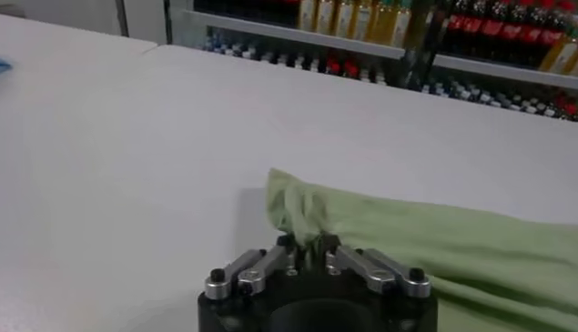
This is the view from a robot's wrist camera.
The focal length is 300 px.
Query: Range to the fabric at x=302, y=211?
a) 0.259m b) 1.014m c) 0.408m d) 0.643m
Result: a)
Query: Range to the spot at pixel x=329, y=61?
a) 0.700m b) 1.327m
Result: b)
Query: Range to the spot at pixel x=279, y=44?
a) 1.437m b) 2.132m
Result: a)
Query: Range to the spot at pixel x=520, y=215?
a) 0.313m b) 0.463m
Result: a)
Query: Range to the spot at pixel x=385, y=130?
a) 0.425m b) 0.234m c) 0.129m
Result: a)
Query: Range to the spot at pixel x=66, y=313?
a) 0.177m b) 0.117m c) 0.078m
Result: a)
